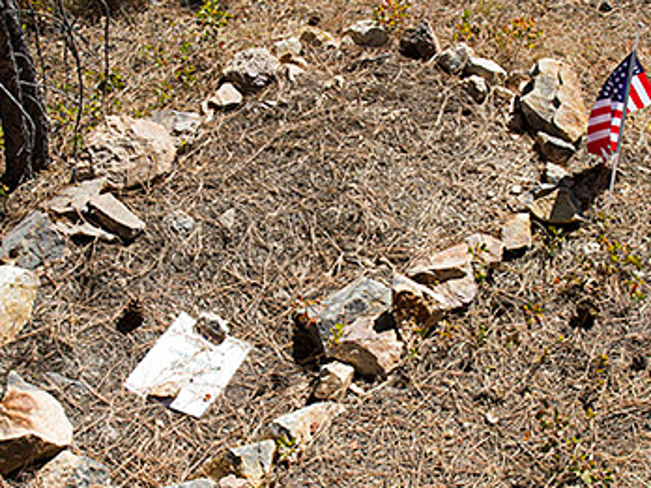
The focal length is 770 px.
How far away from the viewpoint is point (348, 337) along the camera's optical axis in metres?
3.48

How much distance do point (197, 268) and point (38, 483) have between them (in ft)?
4.18

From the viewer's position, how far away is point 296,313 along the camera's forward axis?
375 centimetres

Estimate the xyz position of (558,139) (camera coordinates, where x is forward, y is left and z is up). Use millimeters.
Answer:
(4441, -1366, 614)

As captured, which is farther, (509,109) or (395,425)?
(509,109)

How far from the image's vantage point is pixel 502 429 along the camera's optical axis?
10.9 ft

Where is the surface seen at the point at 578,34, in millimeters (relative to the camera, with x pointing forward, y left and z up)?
(5604, -1881, 1553)

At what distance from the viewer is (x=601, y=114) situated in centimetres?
404

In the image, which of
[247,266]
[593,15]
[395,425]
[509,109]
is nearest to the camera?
[395,425]

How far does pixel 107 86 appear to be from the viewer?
5.18 meters

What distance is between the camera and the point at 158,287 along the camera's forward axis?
3891 mm

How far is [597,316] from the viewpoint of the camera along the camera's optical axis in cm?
369

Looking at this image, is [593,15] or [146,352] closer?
[146,352]

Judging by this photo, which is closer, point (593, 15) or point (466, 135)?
point (466, 135)

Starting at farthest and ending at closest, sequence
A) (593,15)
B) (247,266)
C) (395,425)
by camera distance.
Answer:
(593,15) → (247,266) → (395,425)

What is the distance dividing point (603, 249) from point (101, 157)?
273 cm

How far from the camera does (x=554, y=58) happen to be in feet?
17.1

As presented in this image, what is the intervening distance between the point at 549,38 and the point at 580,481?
11.4 ft

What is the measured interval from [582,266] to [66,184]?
9.33ft

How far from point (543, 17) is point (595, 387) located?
335 cm

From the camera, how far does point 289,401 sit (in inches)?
136

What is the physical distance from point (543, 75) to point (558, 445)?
2475 millimetres

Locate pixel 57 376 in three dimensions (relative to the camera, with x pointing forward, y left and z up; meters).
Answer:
(3.55, 1.21, -0.60)
